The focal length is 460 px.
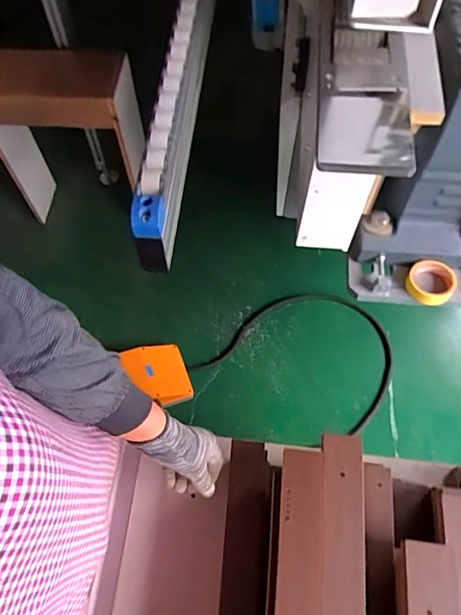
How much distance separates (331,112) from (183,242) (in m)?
0.96

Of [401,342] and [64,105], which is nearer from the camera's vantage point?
[64,105]

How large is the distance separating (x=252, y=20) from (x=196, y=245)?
0.90m

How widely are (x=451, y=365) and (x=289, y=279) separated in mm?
590

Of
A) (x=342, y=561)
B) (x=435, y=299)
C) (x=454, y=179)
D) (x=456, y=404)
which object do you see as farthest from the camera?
(x=456, y=404)

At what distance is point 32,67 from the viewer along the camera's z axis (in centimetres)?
134.0

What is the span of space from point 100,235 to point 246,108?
2.311ft

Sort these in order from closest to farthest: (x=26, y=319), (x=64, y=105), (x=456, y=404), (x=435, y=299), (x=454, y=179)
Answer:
(x=26, y=319)
(x=454, y=179)
(x=435, y=299)
(x=64, y=105)
(x=456, y=404)

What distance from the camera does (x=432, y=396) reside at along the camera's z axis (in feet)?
4.87

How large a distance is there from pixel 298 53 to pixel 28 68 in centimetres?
75.3

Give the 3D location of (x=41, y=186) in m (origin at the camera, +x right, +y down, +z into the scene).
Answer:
(-0.727, -0.456, 1.780)

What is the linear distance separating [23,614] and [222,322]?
131.2 cm

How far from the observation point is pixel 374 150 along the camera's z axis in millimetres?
871

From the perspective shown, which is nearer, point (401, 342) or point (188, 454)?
point (188, 454)

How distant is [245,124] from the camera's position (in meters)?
1.69

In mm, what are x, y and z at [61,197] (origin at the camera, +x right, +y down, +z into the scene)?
(-691, -440, 1895)

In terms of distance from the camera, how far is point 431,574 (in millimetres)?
535

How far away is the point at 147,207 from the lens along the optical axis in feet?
2.02

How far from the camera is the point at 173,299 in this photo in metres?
1.68

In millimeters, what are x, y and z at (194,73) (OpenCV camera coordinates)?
(-61, -386, 810)

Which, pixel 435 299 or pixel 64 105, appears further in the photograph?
pixel 64 105

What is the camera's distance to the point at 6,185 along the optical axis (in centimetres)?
201.7

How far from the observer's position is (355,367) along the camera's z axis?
1.51 m
